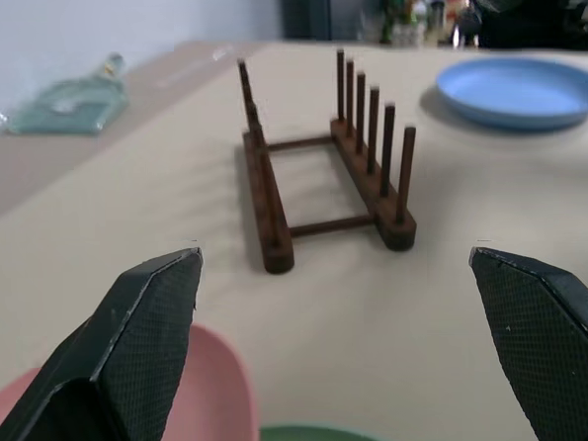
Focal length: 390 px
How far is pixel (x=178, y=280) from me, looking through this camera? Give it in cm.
~8.6 centimetres
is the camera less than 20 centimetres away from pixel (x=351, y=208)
No
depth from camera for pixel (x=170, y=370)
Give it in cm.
~7.7 centimetres
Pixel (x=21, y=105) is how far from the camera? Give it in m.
~0.574 metres
